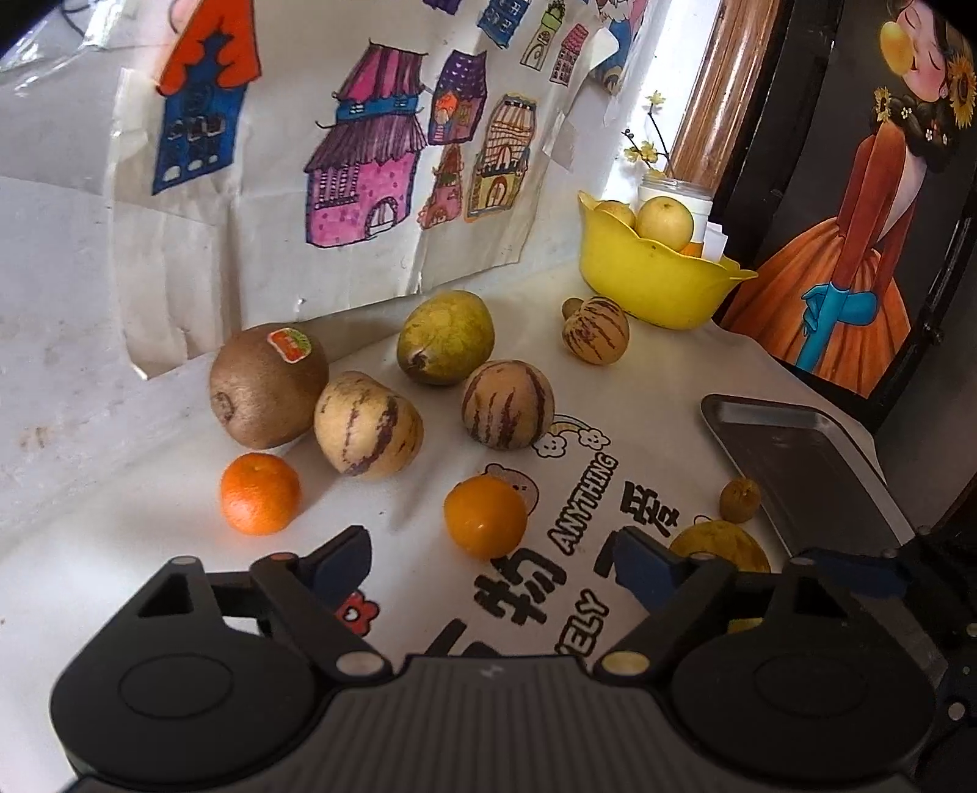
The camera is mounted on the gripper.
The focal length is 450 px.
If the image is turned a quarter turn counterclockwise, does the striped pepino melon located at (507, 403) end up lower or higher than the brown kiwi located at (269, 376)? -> Higher
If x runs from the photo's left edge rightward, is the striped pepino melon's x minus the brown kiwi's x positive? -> Yes
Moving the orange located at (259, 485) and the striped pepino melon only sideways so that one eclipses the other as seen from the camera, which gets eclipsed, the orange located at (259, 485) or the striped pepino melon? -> The striped pepino melon
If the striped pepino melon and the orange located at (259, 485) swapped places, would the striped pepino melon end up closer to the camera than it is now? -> Yes
